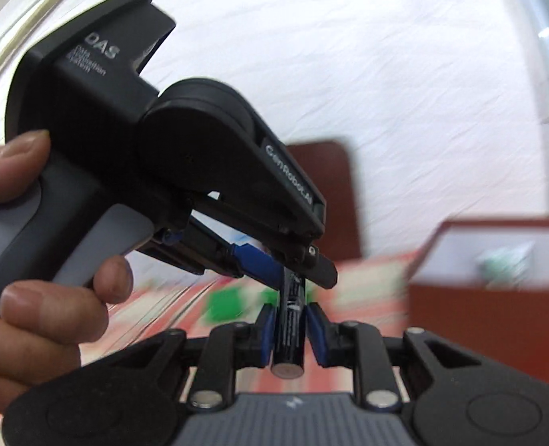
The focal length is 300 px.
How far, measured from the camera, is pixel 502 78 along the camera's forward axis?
1.439 feet

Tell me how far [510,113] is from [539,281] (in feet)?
1.357

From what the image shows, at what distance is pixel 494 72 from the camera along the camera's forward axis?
1.446 feet

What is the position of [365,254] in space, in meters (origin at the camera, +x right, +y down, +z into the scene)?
(0.169, 0.058, 0.533)

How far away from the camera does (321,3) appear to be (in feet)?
1.562

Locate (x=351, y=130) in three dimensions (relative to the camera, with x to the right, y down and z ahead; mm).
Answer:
(138, -170, 515)

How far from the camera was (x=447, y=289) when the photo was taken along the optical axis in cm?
17.0

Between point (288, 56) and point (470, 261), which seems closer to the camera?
point (470, 261)

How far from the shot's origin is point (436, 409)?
0.045 metres

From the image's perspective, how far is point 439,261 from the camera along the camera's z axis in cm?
27.6

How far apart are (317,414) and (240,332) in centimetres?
5.1

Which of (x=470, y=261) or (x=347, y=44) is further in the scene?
(x=347, y=44)

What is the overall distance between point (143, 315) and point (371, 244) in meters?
0.432

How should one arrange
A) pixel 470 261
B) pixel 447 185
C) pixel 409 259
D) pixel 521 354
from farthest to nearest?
pixel 447 185 > pixel 409 259 > pixel 470 261 > pixel 521 354

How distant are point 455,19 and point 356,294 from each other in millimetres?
604

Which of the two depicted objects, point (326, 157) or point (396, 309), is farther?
point (326, 157)

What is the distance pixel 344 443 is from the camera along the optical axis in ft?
0.133

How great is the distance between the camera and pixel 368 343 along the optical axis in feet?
0.265

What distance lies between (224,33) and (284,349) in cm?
60.6

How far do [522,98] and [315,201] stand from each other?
65.8cm

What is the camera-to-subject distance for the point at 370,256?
21.47 inches

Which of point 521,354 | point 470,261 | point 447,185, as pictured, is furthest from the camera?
point 447,185

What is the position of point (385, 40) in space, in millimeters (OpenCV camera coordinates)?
(207, -362, 472)
